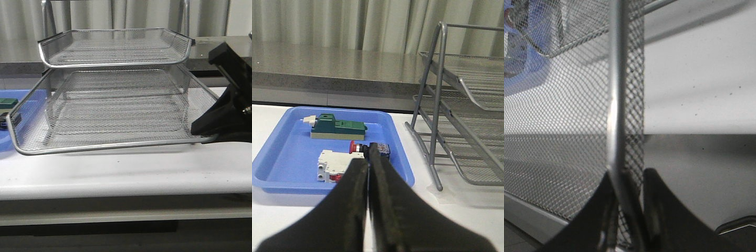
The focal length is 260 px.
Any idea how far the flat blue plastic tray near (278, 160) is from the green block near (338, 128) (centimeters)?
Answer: Approximately 14.4 cm
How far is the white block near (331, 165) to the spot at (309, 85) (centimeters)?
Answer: Approximately 36.6 cm
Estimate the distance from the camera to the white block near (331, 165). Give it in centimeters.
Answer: Approximately 41.5 cm
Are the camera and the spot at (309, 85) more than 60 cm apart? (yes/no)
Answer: Yes
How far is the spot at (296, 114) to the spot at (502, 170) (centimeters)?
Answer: Approximately 49.2 cm
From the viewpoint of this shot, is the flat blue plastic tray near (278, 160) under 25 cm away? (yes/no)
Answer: No
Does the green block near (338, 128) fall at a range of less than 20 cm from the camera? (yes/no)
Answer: No
